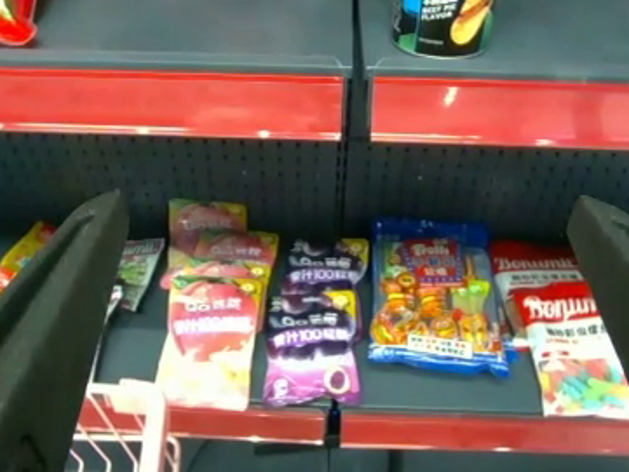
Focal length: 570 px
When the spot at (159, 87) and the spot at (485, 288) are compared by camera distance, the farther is the spot at (485, 288).
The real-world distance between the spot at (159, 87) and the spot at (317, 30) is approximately 12.1 centimeters.
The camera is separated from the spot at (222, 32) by 40.7 centimeters.
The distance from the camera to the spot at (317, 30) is 40.9 centimeters.
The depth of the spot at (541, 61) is 36.9 centimeters.
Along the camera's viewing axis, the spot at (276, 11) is 43.7 centimeters out.
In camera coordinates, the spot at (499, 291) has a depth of 73.1 centimeters.
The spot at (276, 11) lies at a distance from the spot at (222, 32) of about 5.4 centimeters.
